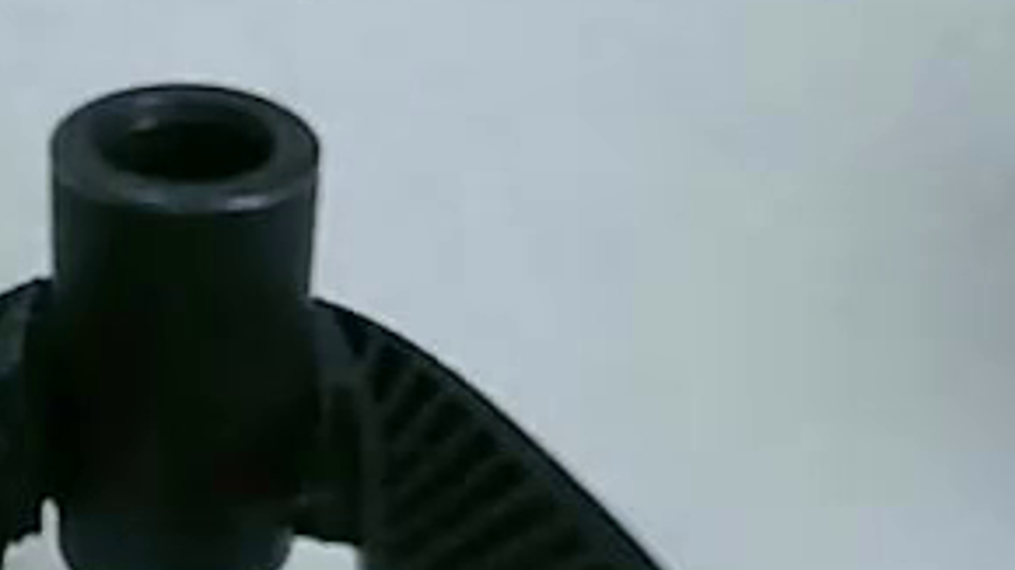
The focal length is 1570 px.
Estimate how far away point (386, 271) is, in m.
0.167
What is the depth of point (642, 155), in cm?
18.4
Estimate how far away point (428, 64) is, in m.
0.174
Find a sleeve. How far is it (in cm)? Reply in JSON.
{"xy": [183, 295], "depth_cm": 11.1}
